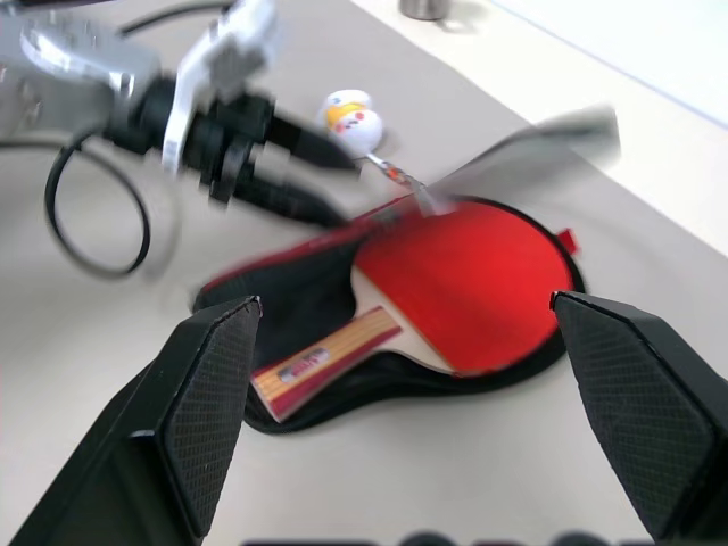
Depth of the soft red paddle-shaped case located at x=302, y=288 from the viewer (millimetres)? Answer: around 318 millimetres
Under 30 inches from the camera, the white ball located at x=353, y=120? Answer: yes
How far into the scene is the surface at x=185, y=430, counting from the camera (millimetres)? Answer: around 64 millimetres
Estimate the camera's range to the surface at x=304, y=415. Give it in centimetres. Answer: around 26.8 centimetres
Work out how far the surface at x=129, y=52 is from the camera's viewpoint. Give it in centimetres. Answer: around 25.3 centimetres
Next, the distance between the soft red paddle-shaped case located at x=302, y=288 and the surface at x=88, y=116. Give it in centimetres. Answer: around 16.5 centimetres
